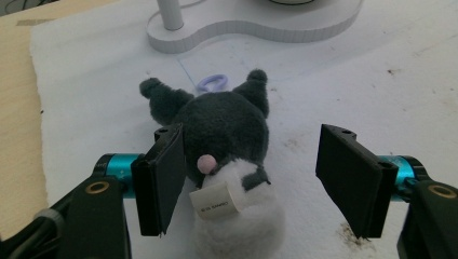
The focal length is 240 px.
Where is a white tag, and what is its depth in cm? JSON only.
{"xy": [214, 204], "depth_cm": 10.4}
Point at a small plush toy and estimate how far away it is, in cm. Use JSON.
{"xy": [221, 117], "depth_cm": 13.4}
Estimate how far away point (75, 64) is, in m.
0.234
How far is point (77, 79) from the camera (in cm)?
22.4
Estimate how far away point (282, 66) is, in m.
0.226
